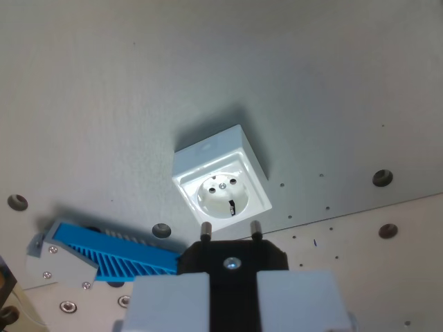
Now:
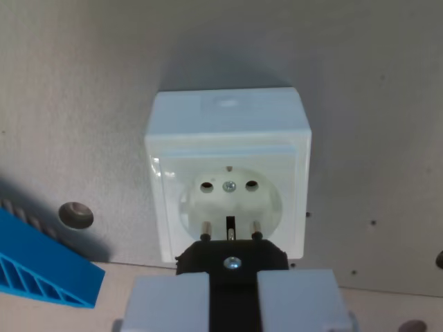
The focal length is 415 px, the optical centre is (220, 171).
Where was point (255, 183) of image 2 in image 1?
[234, 179]
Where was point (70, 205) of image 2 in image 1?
[156, 226]
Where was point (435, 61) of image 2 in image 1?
[301, 84]
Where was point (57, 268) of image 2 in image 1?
[161, 260]
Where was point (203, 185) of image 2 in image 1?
[210, 190]
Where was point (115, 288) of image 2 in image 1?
hidden
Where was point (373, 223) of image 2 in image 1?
[321, 175]
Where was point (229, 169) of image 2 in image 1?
[214, 178]
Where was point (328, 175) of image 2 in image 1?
[280, 160]
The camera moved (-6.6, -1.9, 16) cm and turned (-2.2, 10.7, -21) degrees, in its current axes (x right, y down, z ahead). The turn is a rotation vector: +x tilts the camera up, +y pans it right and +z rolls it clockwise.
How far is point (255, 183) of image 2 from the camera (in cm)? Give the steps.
Match in image 1: (234, 179)
Lens distortion: small
With the camera's turn undone = (234, 179) rotated by (2.2, -10.7, 21) degrees = (157, 154)
Parallax in x = 157 - 255 = -98 px
Pixels from centre = 157 - 220 = -63 px
Depth = (focal length * move right - pixels from centre * move ahead) / parallax = (415 * (-6.6) - (-63) * 16) / (-98) = (-2739 - (-1008)) / (-98) = -1731 / (-98) = 17.7 cm
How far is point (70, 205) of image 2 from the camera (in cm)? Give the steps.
Match in image 1: (156, 226)
Lens distortion: small
With the camera's turn undone = (156, 226) rotated by (2.2, -10.7, 21) degrees = (62, 170)
Parallax in y = 170 - 205 = -35 px
Pixels from centre = 170 - 171 = -1 px
Depth = (focal length * move down - pixels from centre * move ahead) / parallax = (415 * (-1.9) - (-1) * 16) / (-35) = (-788.5 - (-16)) / (-35) = -772.5 / (-35) = 22.1 cm
